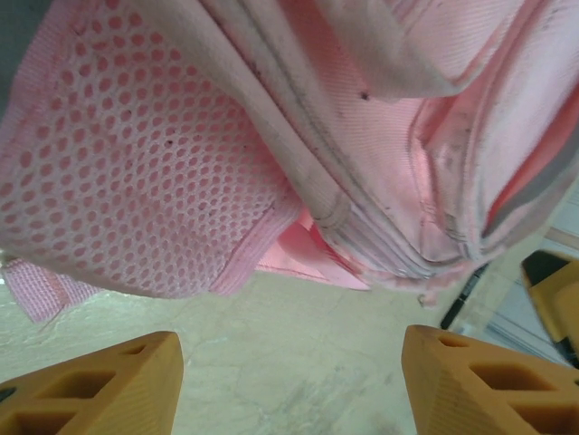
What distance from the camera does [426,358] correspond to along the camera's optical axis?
78 millimetres

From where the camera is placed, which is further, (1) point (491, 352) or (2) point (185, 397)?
(2) point (185, 397)

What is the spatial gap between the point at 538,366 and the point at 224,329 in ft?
0.511

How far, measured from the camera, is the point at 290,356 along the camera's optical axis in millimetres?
251

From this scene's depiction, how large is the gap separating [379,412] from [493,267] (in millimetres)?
260

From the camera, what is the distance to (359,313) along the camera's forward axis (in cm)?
29.1

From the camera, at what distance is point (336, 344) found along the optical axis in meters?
0.289

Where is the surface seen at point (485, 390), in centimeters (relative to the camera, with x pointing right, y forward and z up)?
(3.5, 6.1, -3.1)

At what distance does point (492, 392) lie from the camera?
0.198 ft

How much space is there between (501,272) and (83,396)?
60.7cm

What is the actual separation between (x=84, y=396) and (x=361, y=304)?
24.0 cm

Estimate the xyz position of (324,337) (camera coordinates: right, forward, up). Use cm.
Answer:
(3.0, 27.1, -9.4)

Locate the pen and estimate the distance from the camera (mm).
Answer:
(467,294), 450 mm

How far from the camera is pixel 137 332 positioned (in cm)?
15.9

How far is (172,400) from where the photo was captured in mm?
89

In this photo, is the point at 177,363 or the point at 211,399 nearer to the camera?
the point at 177,363

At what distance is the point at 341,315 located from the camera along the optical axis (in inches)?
10.76

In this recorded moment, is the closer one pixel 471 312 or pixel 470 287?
pixel 470 287
